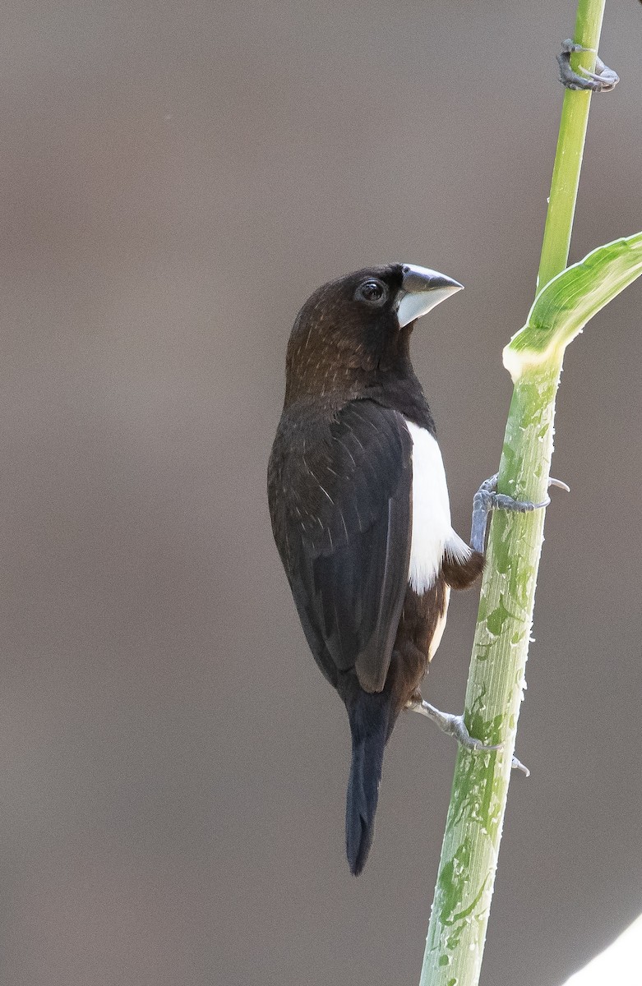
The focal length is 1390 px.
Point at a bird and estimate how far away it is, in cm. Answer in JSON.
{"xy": [366, 509], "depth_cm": 24.9}
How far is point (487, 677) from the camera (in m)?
0.210
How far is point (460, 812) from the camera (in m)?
0.211
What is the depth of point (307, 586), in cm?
25.0
